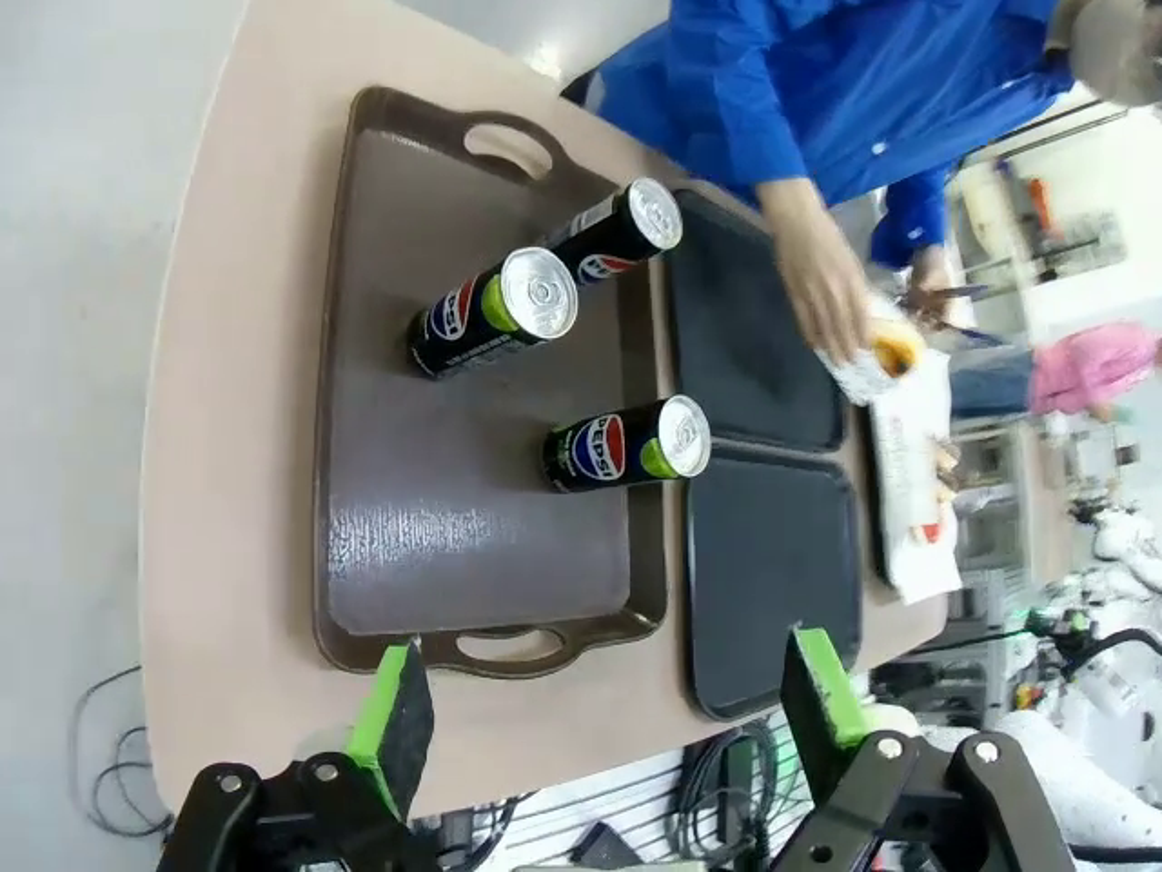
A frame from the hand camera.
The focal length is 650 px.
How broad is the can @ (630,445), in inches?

approx. 1.9 in

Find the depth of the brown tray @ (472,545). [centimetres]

approx. 43.1 cm

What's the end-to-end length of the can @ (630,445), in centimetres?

approx. 12.0 cm

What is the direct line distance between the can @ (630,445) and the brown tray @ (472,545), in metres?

approx. 0.125 m

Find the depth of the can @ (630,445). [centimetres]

approx. 40.9 cm

